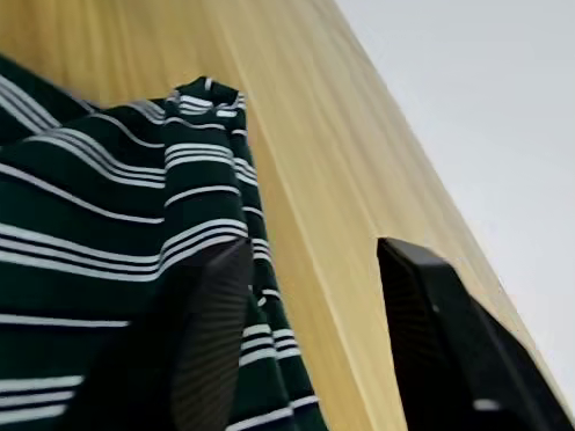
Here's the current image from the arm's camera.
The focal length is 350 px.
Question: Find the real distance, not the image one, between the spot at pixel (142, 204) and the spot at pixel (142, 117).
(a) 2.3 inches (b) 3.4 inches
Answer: a

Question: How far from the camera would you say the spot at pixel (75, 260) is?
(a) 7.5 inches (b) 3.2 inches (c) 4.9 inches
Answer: c

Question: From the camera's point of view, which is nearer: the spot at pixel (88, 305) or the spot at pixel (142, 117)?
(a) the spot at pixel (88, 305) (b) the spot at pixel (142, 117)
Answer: a

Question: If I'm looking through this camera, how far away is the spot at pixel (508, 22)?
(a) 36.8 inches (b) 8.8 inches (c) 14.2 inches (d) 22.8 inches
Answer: d

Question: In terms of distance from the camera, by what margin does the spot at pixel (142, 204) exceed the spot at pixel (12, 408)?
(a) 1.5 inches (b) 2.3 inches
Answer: b

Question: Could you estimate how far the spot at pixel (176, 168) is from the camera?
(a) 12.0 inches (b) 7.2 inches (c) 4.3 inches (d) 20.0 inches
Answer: b

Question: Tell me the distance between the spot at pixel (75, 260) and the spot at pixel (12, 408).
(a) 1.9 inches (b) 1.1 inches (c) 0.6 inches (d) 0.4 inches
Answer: a

